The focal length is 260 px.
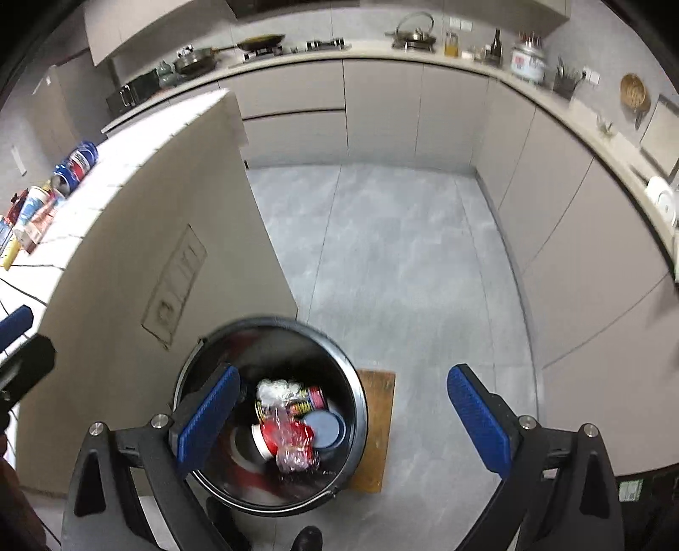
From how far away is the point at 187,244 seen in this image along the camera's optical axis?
0.373 meters

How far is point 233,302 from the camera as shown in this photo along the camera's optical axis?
54.9 centimetres

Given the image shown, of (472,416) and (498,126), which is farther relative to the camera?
(498,126)

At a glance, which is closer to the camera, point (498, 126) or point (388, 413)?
point (388, 413)

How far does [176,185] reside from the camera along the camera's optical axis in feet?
1.002

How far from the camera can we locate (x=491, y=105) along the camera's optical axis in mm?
1001

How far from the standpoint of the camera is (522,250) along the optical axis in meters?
0.975

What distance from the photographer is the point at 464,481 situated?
0.678m

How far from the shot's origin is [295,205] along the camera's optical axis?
142.9 centimetres

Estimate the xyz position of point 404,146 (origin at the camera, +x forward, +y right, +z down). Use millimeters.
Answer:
(1421, 388, -914)

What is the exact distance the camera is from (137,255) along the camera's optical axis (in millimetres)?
258

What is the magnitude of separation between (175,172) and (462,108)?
1.509m

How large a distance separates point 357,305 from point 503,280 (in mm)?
716

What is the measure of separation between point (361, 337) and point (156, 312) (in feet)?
2.587

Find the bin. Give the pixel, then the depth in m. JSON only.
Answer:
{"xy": [271, 343], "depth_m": 0.361}

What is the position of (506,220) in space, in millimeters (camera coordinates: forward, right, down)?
(1121, 843, -369)

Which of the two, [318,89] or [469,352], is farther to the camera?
[318,89]

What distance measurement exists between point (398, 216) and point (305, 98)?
35.02 inches
